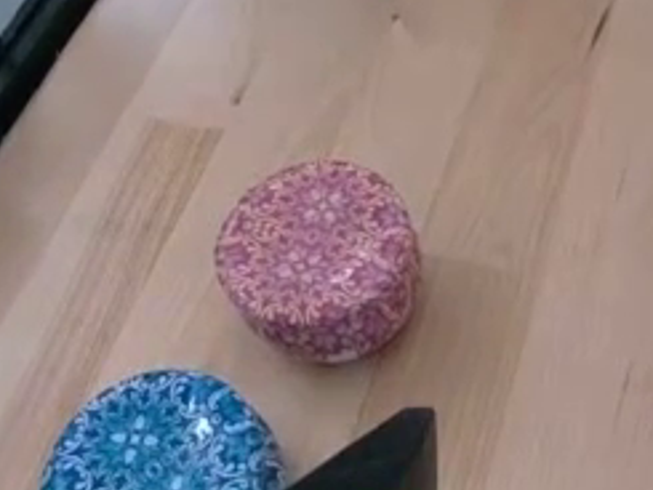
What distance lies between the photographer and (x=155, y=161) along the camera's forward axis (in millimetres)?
367

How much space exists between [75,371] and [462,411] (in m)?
0.136

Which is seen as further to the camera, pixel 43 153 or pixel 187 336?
pixel 43 153

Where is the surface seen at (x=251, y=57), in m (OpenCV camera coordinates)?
(-0.029, -0.079, 0.387)

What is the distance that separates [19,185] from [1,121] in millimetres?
41

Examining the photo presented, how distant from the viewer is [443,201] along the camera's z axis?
1.052ft

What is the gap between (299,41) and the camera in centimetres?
38.6

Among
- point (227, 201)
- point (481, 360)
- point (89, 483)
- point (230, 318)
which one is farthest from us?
point (227, 201)

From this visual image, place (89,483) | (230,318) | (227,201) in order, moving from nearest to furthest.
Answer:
(89,483) < (230,318) < (227,201)

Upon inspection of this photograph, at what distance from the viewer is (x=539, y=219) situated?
0.305 m

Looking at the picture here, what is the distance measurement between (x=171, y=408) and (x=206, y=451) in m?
0.018

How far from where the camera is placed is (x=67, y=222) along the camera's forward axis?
0.361 metres

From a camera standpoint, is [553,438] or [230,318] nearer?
[553,438]

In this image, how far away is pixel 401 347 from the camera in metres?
0.292

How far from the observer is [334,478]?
0.277ft

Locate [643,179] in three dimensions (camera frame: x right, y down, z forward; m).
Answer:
(0.116, -0.025, 0.303)

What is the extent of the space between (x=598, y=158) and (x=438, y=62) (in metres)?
0.083

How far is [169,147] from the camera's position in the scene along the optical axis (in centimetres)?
36.9

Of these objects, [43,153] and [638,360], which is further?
[43,153]

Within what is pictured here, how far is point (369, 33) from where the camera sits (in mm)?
378

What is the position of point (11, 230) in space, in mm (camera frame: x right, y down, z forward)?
(-116, -4, 365)

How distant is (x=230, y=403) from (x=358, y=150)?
0.127 m
